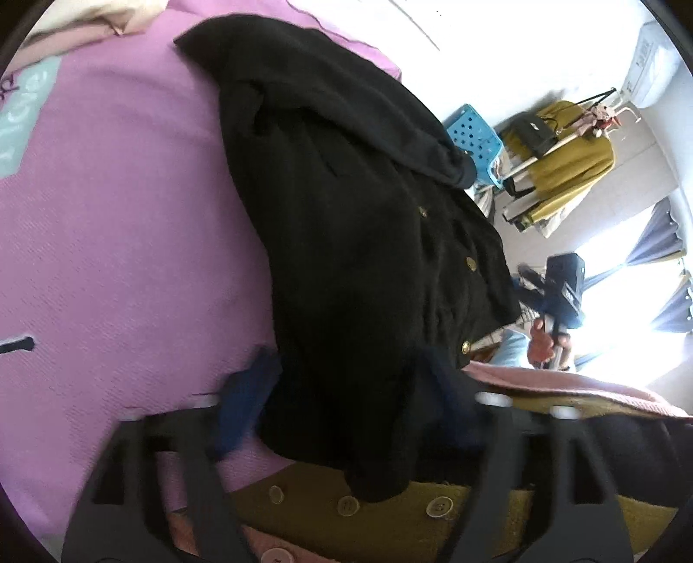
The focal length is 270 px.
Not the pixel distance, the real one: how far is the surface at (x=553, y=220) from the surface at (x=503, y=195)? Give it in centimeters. Close to 34 cm.
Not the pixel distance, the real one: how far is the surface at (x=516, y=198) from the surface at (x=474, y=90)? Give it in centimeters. Close to 55 cm.
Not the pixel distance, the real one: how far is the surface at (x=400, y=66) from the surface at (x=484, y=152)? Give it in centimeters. Close to 43 cm.
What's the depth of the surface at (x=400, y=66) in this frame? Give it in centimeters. Its depth is about 49 cm.
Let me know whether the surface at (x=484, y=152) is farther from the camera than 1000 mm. No.
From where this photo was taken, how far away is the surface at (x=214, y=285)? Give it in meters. Somewhere near 0.12 m.
